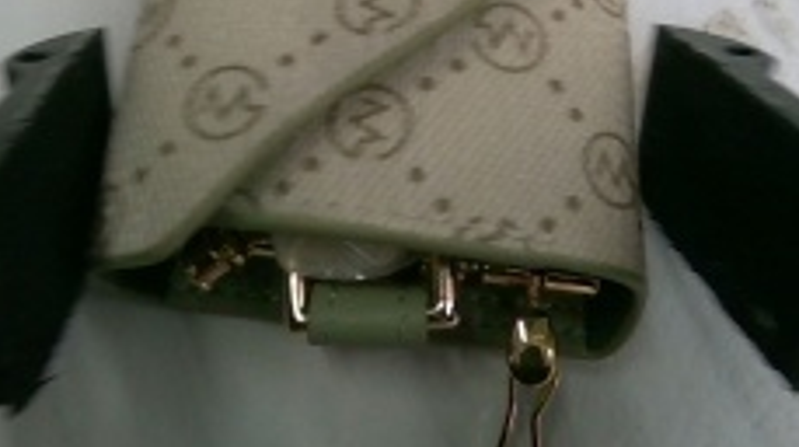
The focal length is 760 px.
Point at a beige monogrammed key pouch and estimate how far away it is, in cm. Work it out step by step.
Pixel: (371, 179)
Opposite edges: (141, 27), (622, 27)
Size in pixels = 622 - 141 = 481 px
Actual size ≈ 5.2 cm
Distance = focal length * actual size / size in pixels = 760 * 5.2 / 481 = 8.2 cm
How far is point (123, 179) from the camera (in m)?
0.076
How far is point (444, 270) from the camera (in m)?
0.084
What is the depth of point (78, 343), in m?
0.097
